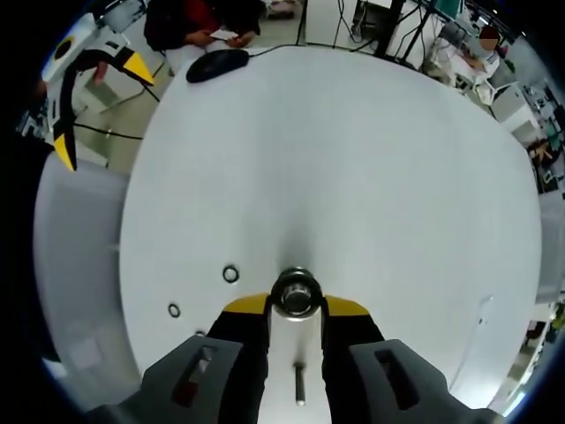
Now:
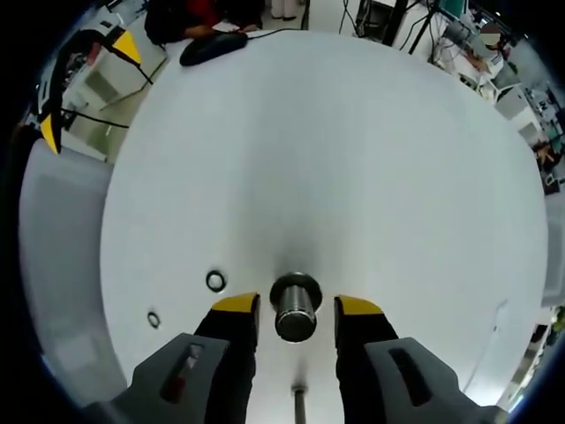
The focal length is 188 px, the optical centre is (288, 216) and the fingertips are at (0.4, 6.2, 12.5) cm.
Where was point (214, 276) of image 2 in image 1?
[230, 270]
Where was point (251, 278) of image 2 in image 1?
[259, 272]
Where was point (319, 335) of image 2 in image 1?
[314, 324]
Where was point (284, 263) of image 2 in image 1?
[287, 258]
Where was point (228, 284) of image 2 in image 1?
[240, 277]
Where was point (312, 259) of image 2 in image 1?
[311, 255]
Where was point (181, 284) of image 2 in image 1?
[200, 279]
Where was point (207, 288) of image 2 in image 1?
[223, 280]
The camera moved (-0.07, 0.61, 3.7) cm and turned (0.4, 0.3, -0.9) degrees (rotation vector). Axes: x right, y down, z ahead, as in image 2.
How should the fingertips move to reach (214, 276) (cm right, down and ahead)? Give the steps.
Same point in image 1: (230, 270)
Lens distortion: too large to triangulate
Depth ≈ 14.1 cm
Right of the camera ≈ -6.1 cm
Down from the camera ≈ 4.9 cm
Offset = (right, down, depth) − fingertips = (-6.1, 4.9, 14.1) − (0.4, 6.2, 12.5) = (-6.5, -1.3, 1.6) cm
Between the fingers? no
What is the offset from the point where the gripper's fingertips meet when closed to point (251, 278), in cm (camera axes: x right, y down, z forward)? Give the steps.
Same point in image 1: (259, 272)
Lens distortion: small
Without the rotation = (259, 272) rotated by (-0.4, -0.3, 0.9) degrees = (257, 273)
Parallax in x = 257 − 251 = 6 px, too small to triangulate
Depth ≈ 14.0 cm
Right of the camera ≈ -3.0 cm
Down from the camera ≈ 4.9 cm
Offset = (right, down, depth) − fingertips = (-3.0, 4.9, 14.0) − (0.4, 6.2, 12.5) = (-3.4, -1.3, 1.5) cm
Between the fingers? maybe
